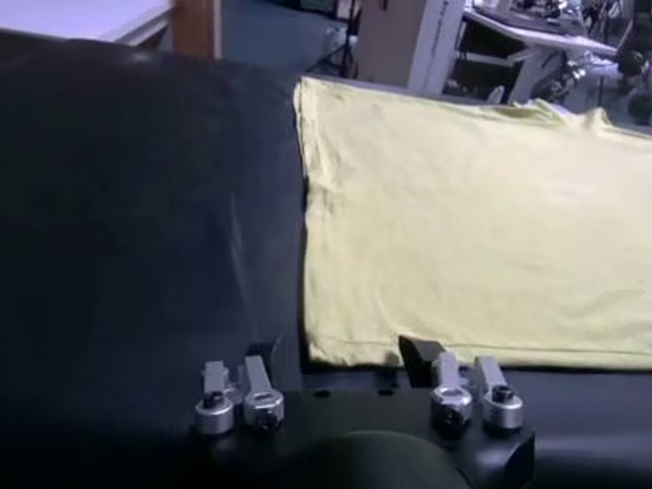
I'd like the distance from the camera to point [179, 188]. -> 13.9 inches
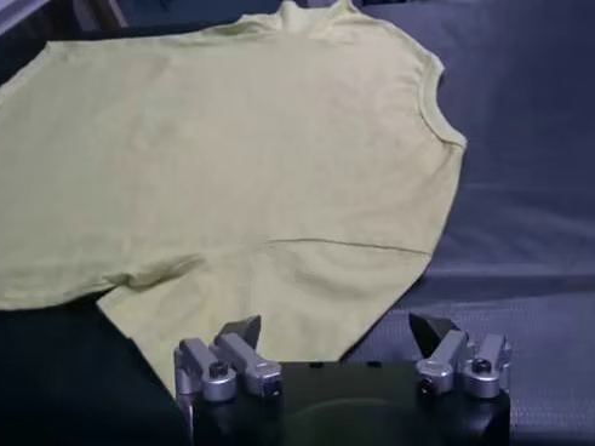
I'd like the distance from the camera to point [479, 272]. -> 11.0 inches
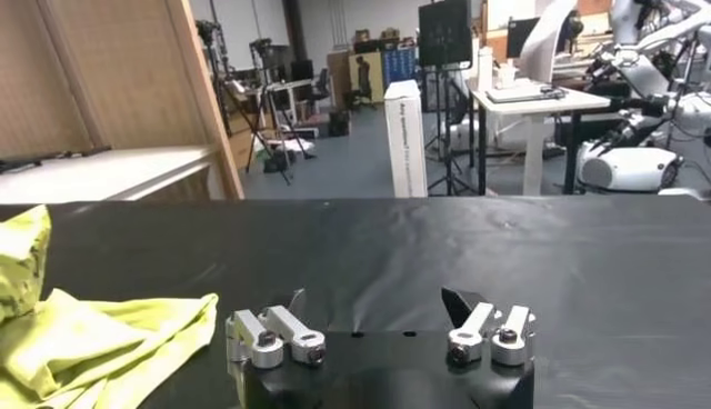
I'd like the distance from the camera to point [426, 320]. -> 13.4 inches
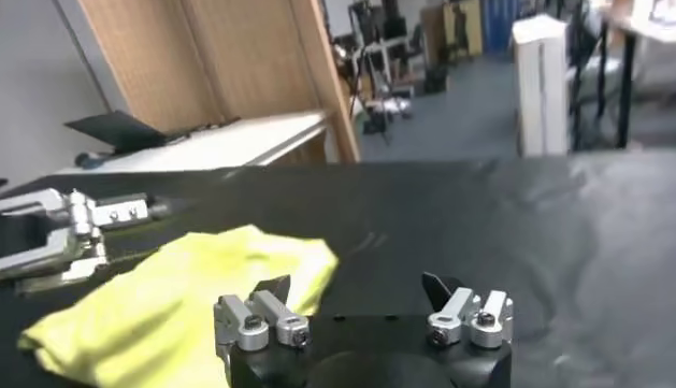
I'd like the distance from the camera to point [529, 255]. -> 13.1 inches
